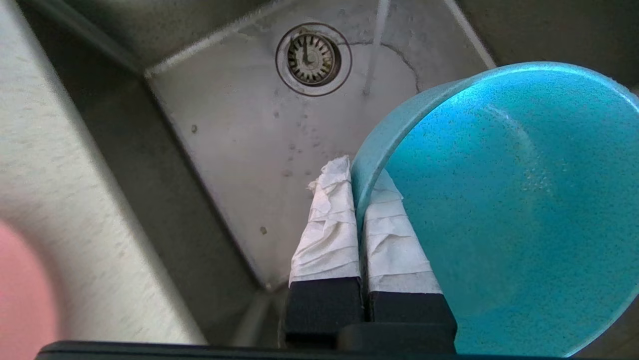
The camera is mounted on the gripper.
To fit around the drain strainer at 313,68, the fingers should spread five inches.
Measured in 3D, the distance from the drain strainer at 313,68 to the teal bowl at 497,175 is fifteen inches.
